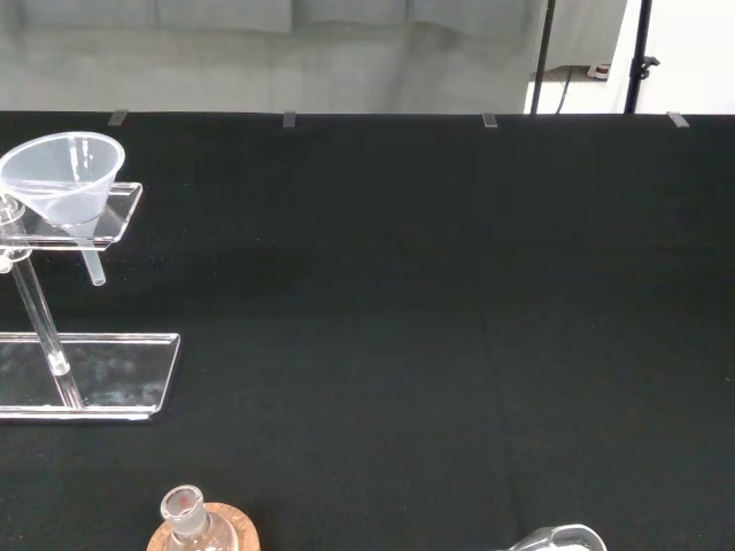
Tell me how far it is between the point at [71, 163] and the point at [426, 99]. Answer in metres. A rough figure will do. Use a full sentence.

The straight-line distance between the point at [71, 163] and the point at [426, 99] is 1.07 metres.

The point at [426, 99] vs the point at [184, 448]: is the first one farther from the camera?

yep

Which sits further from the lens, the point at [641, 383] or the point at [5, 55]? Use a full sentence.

Between the point at [5, 55] and the point at [641, 383], the one lying at greater depth is the point at [5, 55].

